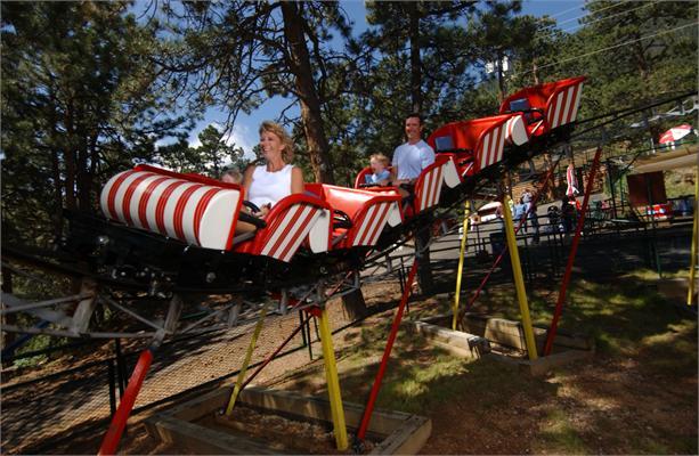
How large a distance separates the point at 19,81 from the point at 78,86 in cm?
98

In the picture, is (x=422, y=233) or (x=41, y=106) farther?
(x=41, y=106)

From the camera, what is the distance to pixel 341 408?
13.6ft

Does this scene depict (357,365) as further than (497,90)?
No

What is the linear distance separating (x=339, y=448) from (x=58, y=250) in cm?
307

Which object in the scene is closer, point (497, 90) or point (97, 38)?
point (97, 38)

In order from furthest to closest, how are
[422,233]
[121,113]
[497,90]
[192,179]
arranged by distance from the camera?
1. [497,90]
2. [121,113]
3. [422,233]
4. [192,179]

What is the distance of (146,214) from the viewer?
102 inches

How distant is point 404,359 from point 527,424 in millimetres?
2523

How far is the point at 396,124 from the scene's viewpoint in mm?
10500

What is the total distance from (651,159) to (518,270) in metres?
8.23

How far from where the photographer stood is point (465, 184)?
18.0ft

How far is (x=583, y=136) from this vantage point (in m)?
6.25

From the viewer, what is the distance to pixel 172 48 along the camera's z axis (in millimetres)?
8375

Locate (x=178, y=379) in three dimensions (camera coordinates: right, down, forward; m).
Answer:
(-3.05, 2.69, 7.65)

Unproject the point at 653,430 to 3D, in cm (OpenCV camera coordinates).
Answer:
(297, 198, 419)

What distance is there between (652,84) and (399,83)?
2423 cm

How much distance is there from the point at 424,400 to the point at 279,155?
3.53 metres

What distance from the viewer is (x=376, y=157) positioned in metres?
5.38

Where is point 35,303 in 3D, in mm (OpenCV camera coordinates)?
(-1530, 370, 2092)

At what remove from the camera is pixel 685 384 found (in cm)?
504

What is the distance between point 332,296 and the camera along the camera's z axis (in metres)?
4.22

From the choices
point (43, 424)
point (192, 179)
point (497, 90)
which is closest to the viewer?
point (192, 179)
